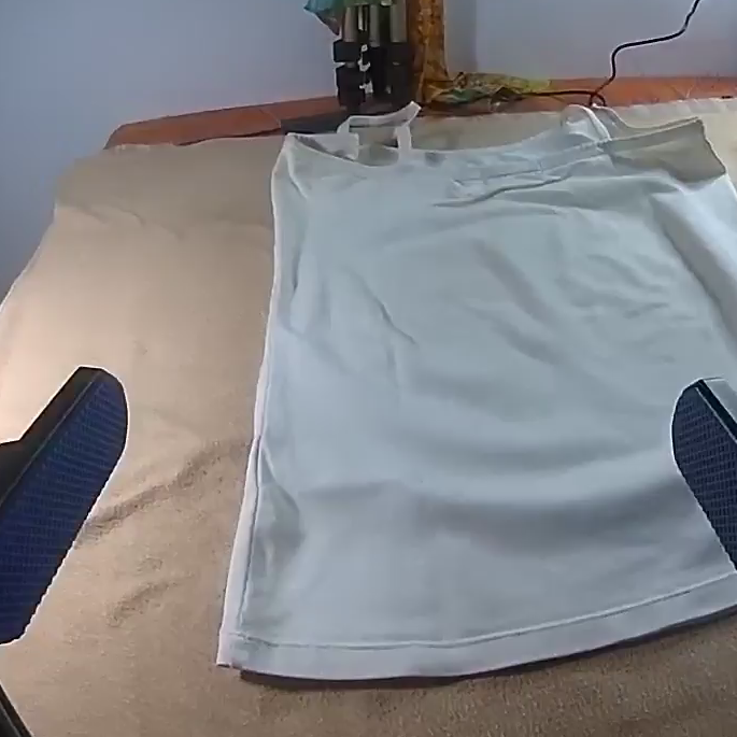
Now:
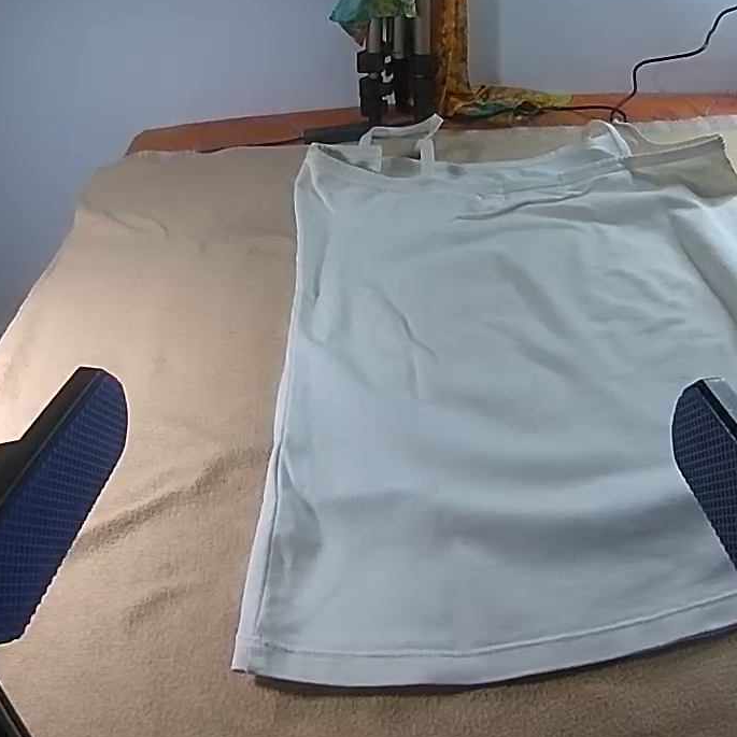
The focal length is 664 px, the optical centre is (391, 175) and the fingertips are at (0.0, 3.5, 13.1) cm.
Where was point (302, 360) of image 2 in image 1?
[281, 351]
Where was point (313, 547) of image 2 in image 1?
[296, 538]
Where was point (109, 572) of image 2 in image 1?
[92, 567]
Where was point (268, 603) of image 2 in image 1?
[251, 596]
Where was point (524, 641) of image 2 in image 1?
[510, 630]
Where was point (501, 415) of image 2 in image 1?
[484, 403]
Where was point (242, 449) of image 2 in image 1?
[223, 441]
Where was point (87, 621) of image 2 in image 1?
[71, 616]
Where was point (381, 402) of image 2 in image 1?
[362, 391]
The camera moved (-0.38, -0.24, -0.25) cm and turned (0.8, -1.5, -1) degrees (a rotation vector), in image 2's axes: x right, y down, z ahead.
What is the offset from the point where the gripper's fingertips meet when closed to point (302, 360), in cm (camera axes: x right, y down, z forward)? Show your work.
In image 1: (281, 351)
Lens distortion: small
Without the rotation = (281, 351) rotated by (-0.8, 1.5, 1) degrees = (295, 358)
Parallax in x = 295 − 302 = -7 px, too small to triangulate
Estimated depth ≈ 35.3 cm
Right of the camera ≈ -4.9 cm
Down from the camera ≈ 10.2 cm
From the fingertips = (right, down, depth) − fingertips = (-4.9, 10.2, 35.3) − (0.0, 3.5, 13.1) = (-4.9, 6.7, 22.2) cm
Between the fingers? no
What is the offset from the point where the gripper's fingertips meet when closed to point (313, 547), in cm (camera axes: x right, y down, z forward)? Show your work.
In image 1: (296, 538)
Lens distortion: too large to triangulate
Estimated depth ≈ 25.9 cm
Right of the camera ≈ -3.5 cm
Down from the camera ≈ 16.4 cm
From the fingertips = (right, down, depth) − fingertips = (-3.5, 16.4, 25.9) − (0.0, 3.5, 13.1) = (-3.5, 12.9, 12.8) cm
Between the fingers? no
